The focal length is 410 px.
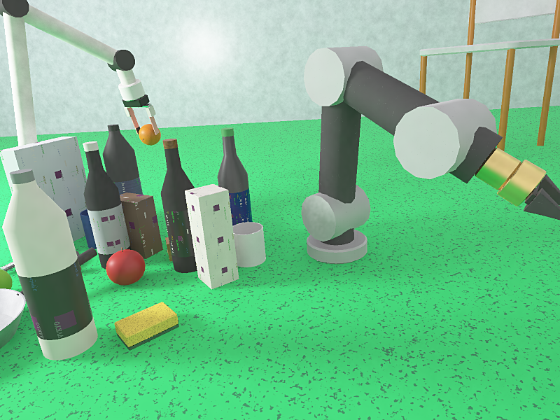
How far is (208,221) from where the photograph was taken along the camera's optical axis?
812 mm

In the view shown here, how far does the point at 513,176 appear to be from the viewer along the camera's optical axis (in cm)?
58.3

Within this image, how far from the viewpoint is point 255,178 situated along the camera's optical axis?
170.4cm

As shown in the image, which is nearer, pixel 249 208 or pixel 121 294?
pixel 121 294

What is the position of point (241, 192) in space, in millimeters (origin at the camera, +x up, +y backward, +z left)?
(42, -997, 94)

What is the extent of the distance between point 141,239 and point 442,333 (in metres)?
0.71

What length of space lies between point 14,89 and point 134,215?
20.65 inches

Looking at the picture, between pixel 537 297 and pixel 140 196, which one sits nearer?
pixel 537 297

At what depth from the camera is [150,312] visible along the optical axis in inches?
29.04

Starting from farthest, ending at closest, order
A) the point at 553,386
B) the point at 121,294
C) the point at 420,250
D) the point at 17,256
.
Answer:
the point at 420,250
the point at 121,294
the point at 17,256
the point at 553,386

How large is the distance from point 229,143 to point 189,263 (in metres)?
0.30

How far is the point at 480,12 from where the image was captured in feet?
6.40

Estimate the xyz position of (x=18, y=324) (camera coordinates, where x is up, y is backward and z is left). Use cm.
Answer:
(-21.5, -76.2, 49.0)

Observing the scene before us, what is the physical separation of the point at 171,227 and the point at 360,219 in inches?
16.78

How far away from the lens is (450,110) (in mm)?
590

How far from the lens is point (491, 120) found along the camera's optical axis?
63.1 centimetres

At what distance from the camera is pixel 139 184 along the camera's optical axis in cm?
120.4
